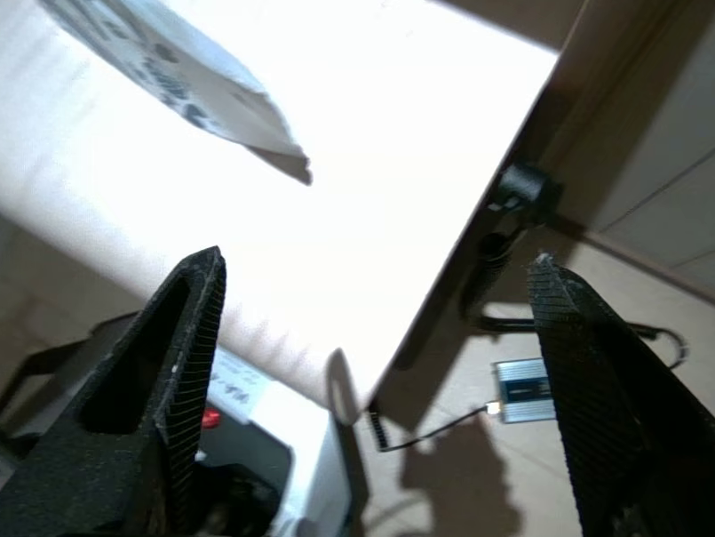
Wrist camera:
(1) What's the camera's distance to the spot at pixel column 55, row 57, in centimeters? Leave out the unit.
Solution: 33
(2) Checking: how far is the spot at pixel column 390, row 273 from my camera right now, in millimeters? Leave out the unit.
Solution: 286
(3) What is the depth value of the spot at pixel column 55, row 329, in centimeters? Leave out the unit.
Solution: 112
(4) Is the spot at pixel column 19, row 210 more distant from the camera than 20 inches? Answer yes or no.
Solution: No.
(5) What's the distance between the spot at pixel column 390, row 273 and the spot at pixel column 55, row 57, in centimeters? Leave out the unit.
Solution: 23
